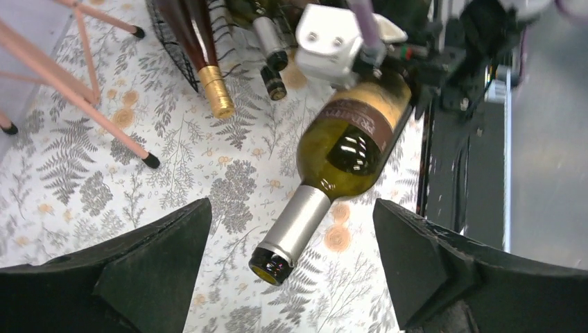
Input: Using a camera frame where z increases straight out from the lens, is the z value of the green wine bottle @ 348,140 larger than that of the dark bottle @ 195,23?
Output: no
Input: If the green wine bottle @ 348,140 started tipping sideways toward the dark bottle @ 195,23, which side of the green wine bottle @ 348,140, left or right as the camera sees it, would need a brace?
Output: left
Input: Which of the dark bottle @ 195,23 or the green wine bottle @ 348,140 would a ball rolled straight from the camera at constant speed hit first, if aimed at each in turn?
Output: the green wine bottle
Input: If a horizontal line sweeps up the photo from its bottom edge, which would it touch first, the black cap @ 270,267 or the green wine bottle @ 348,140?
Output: the black cap
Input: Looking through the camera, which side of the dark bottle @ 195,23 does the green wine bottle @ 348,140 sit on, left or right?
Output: right
